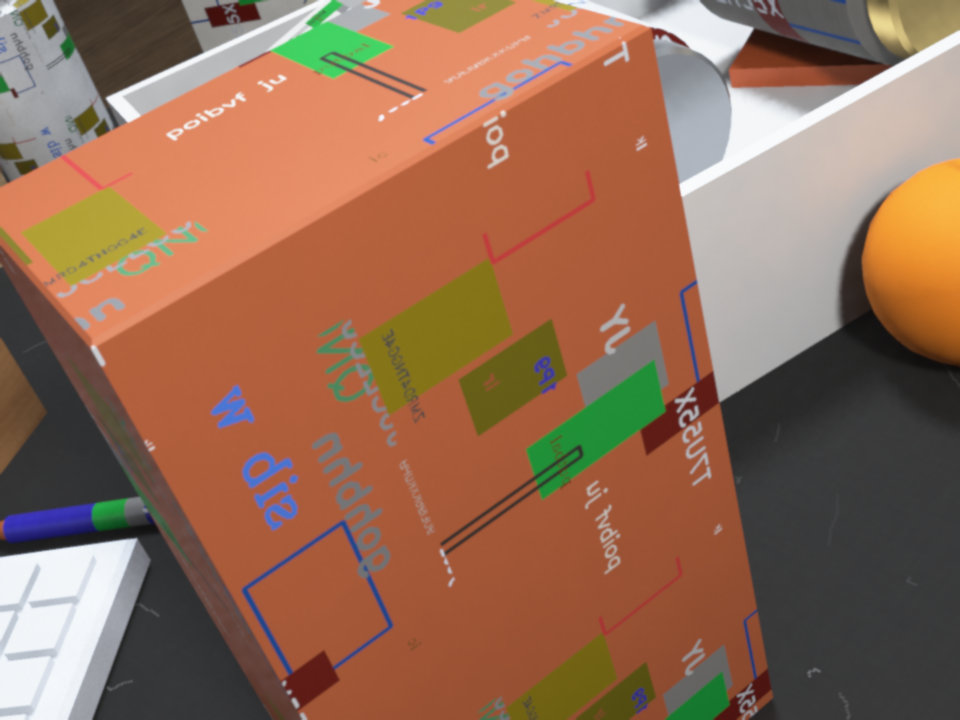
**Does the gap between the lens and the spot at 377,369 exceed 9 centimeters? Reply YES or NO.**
YES

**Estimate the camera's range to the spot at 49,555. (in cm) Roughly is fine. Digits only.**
38

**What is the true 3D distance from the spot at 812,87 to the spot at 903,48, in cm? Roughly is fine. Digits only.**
7

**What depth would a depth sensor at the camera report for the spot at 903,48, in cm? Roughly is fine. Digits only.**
44

